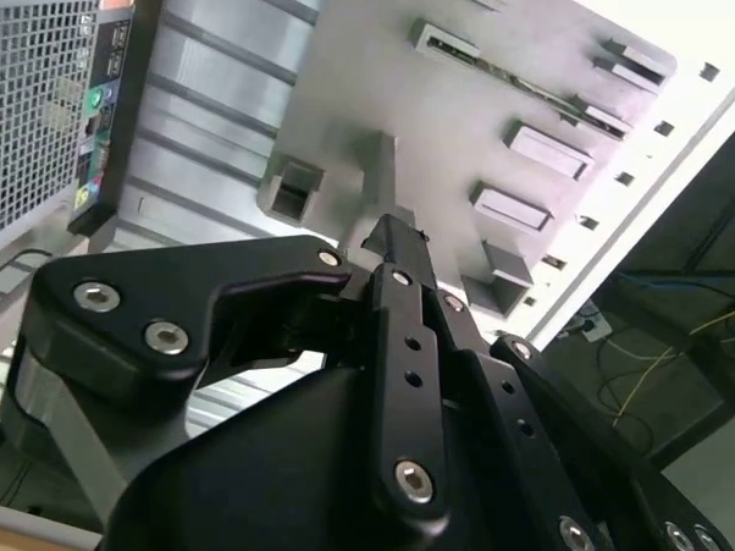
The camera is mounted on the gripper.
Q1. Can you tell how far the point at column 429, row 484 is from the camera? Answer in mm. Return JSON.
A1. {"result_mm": 67}

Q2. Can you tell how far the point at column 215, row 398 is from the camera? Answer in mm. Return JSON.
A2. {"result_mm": 474}

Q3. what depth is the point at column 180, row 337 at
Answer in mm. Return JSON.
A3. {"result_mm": 75}

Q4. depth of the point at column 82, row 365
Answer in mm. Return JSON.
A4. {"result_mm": 69}

